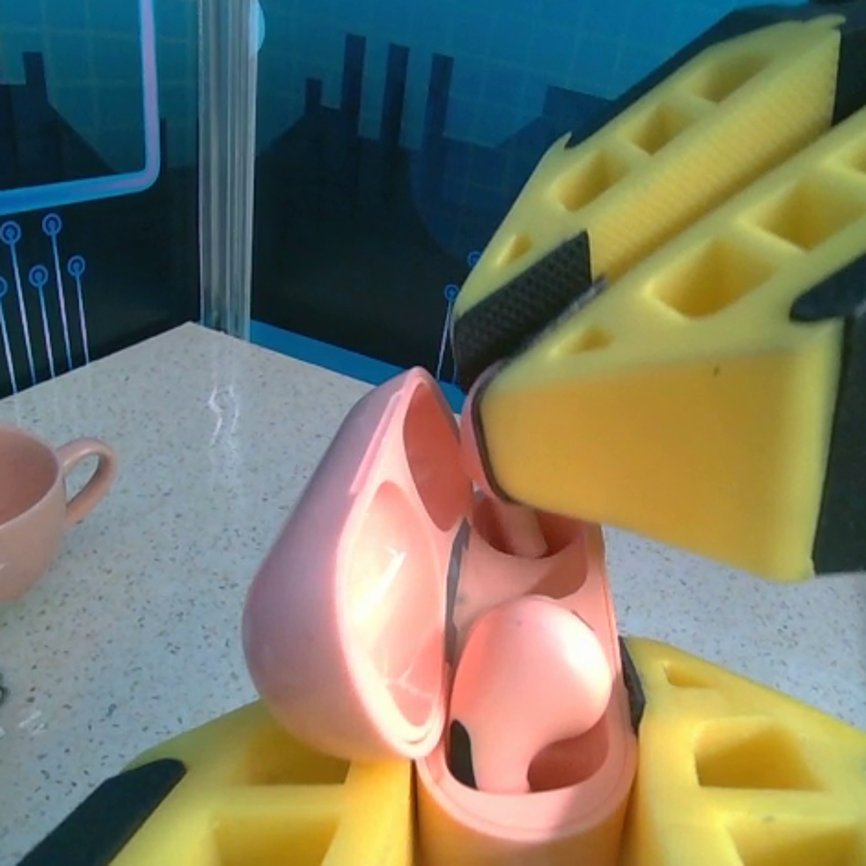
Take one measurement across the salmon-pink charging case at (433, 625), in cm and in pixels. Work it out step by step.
Actual span ≈ 3.9 cm
Endpoints: (298, 504), (626, 799)
Apparent span = sqrt((626 - 298)^2 + (799 - 504)^2) = 441 px
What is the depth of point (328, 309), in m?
0.769
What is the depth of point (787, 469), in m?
0.069
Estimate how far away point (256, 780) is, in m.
0.062
